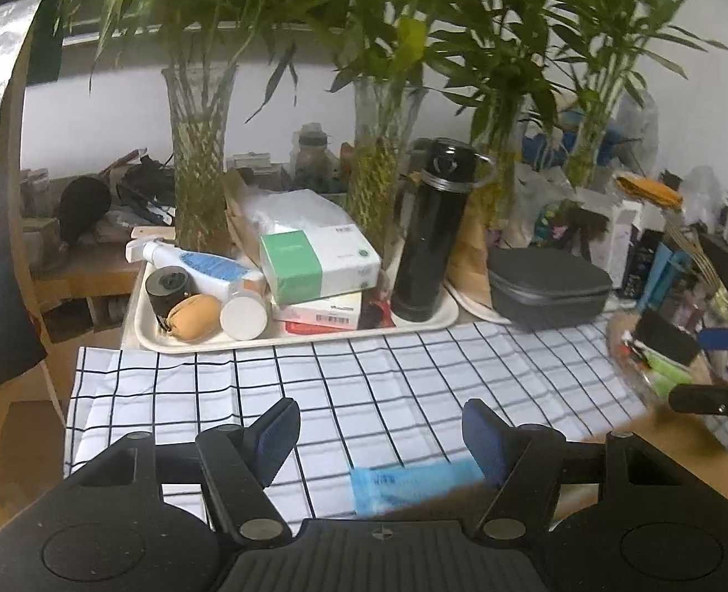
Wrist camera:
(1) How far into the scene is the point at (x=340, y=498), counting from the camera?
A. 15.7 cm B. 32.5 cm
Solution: B.
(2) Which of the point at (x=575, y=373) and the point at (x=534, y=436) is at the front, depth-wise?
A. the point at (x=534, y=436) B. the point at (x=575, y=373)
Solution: A.
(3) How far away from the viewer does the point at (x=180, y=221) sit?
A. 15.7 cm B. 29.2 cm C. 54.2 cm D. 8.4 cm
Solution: C.
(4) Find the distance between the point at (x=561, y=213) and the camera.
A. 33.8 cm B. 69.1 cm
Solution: B.
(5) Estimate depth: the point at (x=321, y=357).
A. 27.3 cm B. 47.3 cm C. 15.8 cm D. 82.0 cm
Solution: B.
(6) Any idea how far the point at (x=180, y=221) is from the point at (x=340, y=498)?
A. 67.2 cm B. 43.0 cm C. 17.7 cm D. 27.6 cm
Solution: B.
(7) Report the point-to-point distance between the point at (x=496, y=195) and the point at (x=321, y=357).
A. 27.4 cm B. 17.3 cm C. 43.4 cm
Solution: C.
